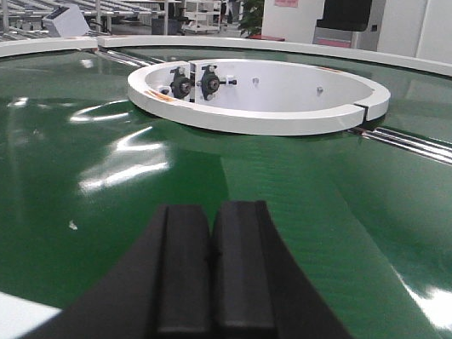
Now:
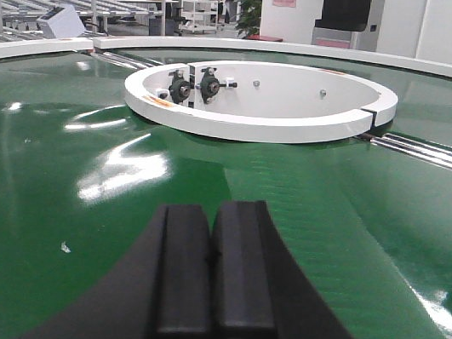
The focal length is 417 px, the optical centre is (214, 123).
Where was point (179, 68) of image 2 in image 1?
[180, 66]
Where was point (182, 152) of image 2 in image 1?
[182, 143]
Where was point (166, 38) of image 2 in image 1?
[168, 37]
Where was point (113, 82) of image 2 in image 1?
[117, 78]
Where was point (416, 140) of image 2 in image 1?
[407, 134]
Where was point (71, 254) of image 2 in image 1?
[77, 230]
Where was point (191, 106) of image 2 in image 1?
[192, 101]
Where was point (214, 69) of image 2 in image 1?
[215, 67]
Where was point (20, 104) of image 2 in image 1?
[26, 99]
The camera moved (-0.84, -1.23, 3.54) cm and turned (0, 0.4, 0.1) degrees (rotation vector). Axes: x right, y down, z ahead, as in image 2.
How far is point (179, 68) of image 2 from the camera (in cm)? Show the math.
Match in image 1: (180, 66)
Lens distortion: small
With the camera's turn undone = (180, 66) rotated by (0, -0.4, -0.1) degrees = (177, 66)
Disparity in x = 177 - 179 = -2 px, too small to triangulate
Depth by eye ≈ 108.2 cm
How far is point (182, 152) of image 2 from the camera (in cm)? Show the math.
Match in image 1: (182, 143)
Lens distortion: small
With the camera's turn undone = (182, 143) rotated by (0, -0.4, -0.1) degrees = (179, 143)
Disparity in y = 143 - 152 = -9 px, too small to triangulate
Depth by eye ≈ 64.0 cm
